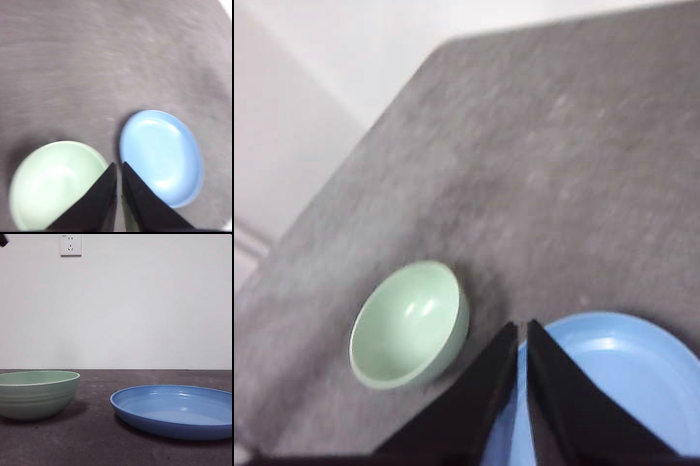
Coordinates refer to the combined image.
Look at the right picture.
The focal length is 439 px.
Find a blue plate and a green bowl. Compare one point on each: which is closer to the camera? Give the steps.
Blue plate: pixel (639, 389), depth ≈ 35.3 cm
Green bowl: pixel (410, 324), depth ≈ 50.8 cm
Depths: 35.3 < 50.8
Closer to the camera: blue plate
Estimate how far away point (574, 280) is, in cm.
44.8
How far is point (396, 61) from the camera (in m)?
1.10
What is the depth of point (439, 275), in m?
0.49
